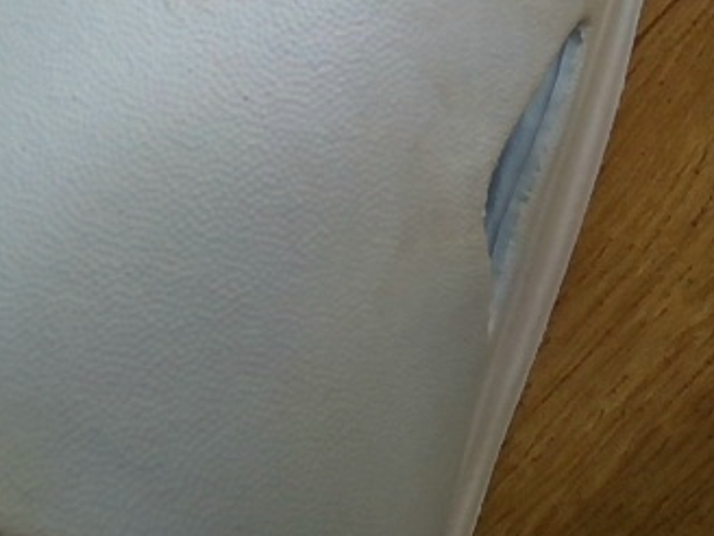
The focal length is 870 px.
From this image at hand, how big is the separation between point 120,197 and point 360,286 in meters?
0.021

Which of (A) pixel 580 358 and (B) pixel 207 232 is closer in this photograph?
(B) pixel 207 232

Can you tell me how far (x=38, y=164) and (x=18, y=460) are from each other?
23 mm

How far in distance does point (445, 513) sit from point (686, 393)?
43mm

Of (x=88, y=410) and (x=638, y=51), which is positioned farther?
(x=638, y=51)

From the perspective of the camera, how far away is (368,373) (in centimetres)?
7.5

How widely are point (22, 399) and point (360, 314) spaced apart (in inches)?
1.07

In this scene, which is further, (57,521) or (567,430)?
(567,430)

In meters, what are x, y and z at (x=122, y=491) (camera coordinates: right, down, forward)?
(-0.019, 0.018, 0.073)

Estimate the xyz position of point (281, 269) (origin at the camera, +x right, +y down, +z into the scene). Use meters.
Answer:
(-0.006, 0.000, 0.071)

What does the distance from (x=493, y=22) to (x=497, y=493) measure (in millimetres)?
70

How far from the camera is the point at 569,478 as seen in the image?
4.64 inches

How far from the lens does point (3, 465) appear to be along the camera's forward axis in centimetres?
7.0

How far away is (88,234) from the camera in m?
0.069

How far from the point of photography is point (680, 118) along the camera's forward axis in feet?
0.342

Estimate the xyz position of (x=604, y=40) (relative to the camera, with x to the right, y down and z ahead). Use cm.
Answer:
(2.8, -2.6, 9.5)

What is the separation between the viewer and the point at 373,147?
0.072 meters

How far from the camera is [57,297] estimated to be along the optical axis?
69mm

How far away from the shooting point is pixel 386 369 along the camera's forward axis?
2.99 inches

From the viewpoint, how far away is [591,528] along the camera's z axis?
0.388ft
